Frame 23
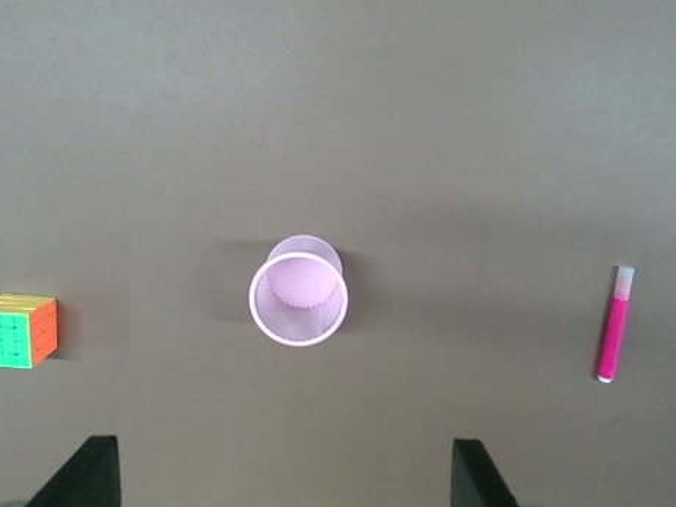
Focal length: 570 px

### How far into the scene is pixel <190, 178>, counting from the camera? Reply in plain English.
About 591 millimeters from the camera.

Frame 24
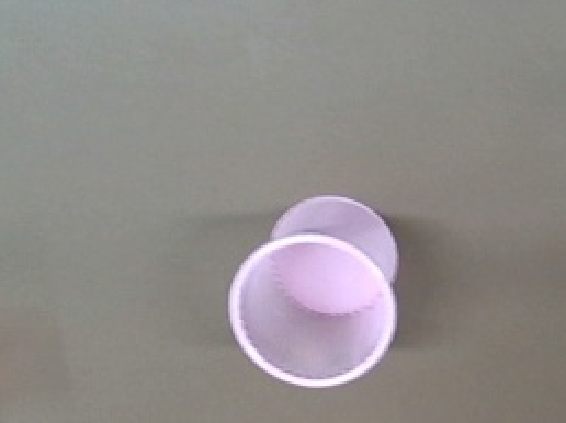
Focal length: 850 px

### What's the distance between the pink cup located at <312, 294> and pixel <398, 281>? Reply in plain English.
Somewhere around 57 millimeters.

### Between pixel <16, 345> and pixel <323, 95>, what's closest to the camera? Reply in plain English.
It's pixel <323, 95>.

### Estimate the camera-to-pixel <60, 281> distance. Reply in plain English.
Close to 599 millimeters.

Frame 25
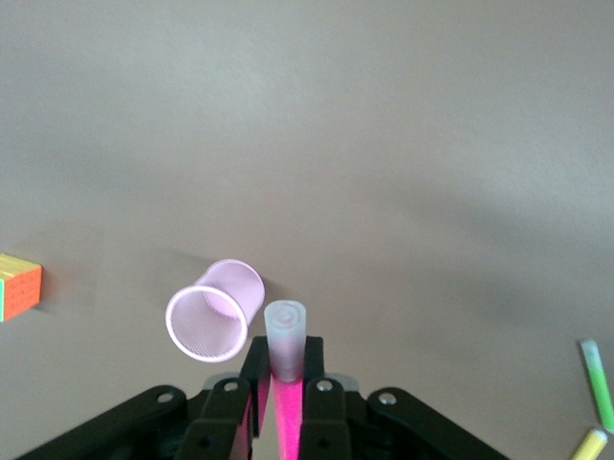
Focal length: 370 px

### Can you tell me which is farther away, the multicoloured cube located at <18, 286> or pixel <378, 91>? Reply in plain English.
Probably the multicoloured cube located at <18, 286>.

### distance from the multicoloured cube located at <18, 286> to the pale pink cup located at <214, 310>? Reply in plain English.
About 260 millimeters apart.

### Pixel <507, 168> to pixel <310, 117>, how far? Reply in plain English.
Approximately 231 millimeters.

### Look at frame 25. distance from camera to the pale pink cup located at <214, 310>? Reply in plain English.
498 millimeters from the camera.

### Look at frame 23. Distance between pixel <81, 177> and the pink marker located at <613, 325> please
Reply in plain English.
Around 596 millimeters.

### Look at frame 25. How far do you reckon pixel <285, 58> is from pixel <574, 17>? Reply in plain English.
My estimate is 298 millimeters.

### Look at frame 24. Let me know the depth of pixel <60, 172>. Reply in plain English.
578 millimeters.

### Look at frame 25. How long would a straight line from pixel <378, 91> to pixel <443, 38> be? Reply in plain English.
Somewhere around 85 millimeters.

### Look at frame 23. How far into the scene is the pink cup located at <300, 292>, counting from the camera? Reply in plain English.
Estimated at 611 millimeters.

